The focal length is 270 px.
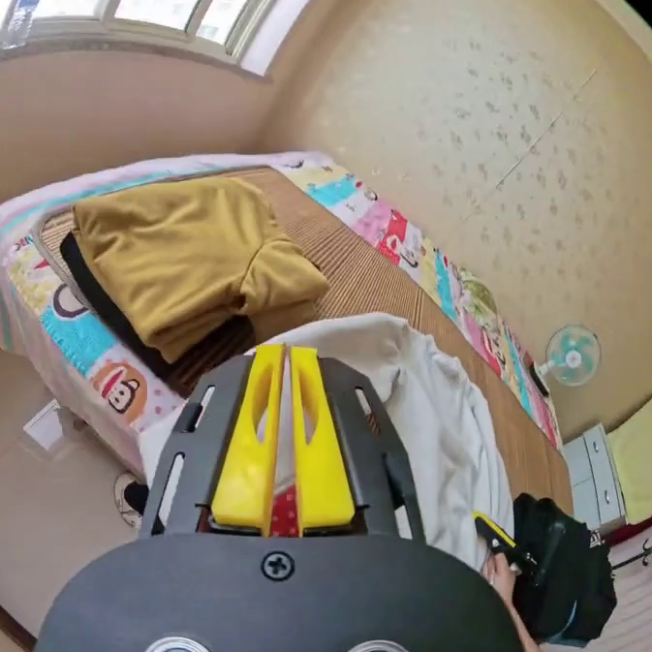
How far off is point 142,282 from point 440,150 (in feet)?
5.796

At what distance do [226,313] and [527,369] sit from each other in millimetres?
1901

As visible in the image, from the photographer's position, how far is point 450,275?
4.893ft

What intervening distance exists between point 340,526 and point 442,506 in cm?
55.7

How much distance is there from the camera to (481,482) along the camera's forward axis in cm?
56.2

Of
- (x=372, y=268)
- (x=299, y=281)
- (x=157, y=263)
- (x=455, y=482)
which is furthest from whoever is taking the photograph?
(x=372, y=268)

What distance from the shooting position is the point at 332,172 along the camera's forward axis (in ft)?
4.555

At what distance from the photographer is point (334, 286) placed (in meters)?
0.691

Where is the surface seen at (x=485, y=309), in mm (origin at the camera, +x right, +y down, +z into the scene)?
(914, -109, 1436)

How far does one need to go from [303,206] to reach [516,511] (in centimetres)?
116.1

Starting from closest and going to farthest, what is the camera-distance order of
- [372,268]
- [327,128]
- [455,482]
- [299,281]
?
[299,281] < [455,482] < [372,268] < [327,128]

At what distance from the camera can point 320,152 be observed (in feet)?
5.125

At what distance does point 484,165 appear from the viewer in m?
1.354

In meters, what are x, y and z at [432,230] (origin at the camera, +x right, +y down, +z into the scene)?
(0.680, -0.610, 1.636)

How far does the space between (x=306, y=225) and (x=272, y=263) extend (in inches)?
20.89

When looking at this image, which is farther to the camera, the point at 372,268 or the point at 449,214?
the point at 449,214

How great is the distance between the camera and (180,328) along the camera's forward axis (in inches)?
10.25

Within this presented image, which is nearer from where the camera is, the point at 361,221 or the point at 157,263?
the point at 157,263

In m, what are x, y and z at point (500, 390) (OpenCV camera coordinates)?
(0.747, 0.253, 1.020)

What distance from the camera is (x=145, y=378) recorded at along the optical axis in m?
0.272

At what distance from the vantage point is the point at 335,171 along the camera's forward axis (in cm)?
143.5

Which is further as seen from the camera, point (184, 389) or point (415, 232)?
point (415, 232)

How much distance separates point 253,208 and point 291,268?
0.463 feet
